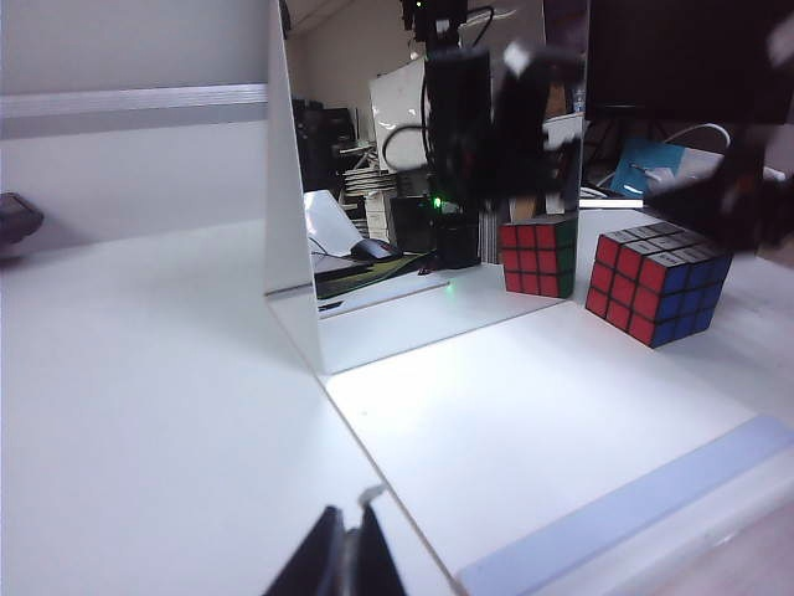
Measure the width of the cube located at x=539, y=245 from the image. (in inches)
~2.0 in
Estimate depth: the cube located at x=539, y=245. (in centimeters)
~38.5 cm
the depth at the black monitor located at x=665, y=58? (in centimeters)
~57.5 cm
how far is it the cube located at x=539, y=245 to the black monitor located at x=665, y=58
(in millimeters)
~329 mm
